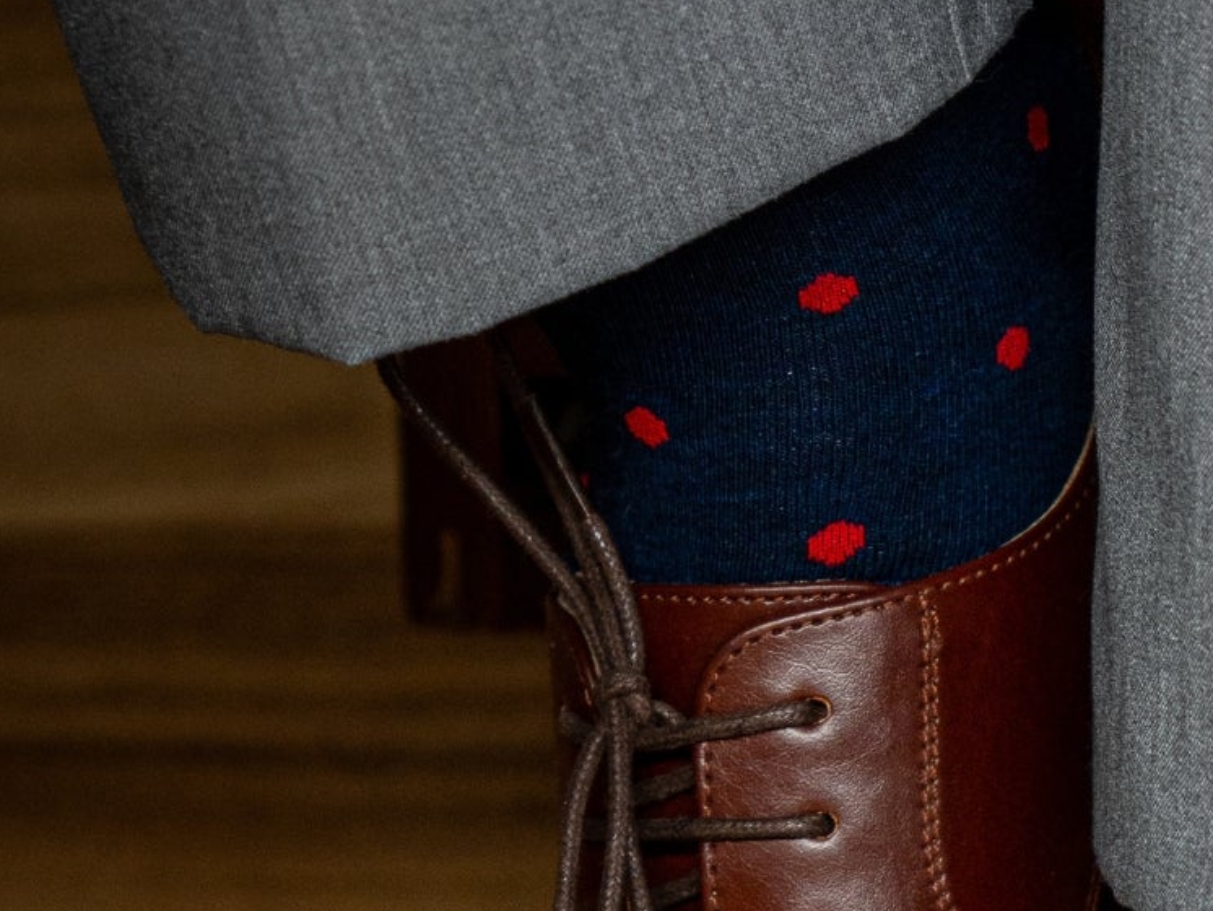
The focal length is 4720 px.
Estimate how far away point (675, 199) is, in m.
0.613
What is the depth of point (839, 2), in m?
0.614
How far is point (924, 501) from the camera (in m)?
0.673
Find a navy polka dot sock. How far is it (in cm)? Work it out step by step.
Location: (859, 353)
Edge pixels: (618, 547), (1093, 160)
Span in pixels = sqrt((1093 - 618)^2 + (547 - 160)^2) = 613 px
Physical span ≈ 8.6 cm
Depth = focal length * physical span / span in pixels = 4720 * 8.6 / 613 = 66.2 cm
